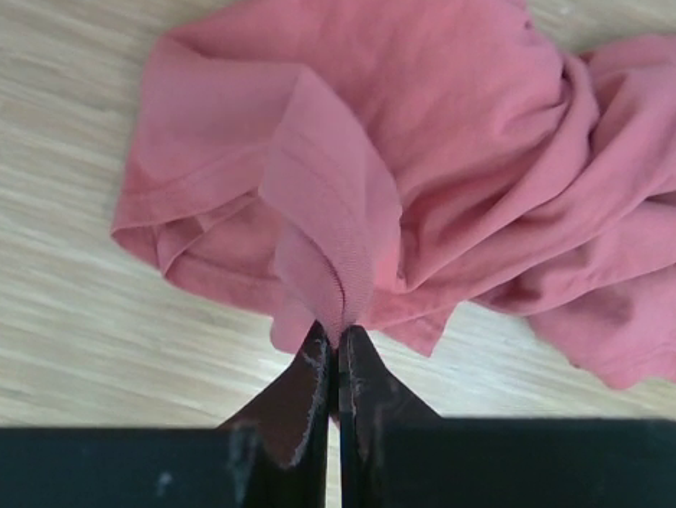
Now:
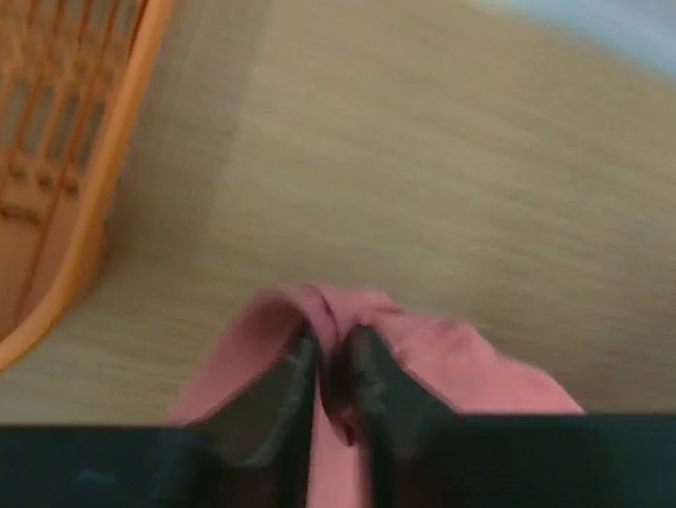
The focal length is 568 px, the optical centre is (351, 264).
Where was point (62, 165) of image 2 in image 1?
out of view
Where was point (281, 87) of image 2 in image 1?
out of view
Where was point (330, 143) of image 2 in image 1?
out of view
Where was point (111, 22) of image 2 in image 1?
out of view
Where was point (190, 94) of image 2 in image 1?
out of view
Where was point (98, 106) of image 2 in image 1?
out of view
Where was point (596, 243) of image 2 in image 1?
out of view
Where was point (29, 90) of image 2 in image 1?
out of view
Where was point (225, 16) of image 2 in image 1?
out of view
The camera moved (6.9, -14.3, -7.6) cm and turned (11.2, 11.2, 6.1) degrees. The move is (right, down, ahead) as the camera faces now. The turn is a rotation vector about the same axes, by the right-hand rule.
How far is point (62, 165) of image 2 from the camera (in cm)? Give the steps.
In image 1: out of view, so can't triangulate
Estimated depth ≈ 35.8 cm
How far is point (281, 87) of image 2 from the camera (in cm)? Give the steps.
In image 1: out of view, so can't triangulate
Estimated depth ≈ 42.7 cm
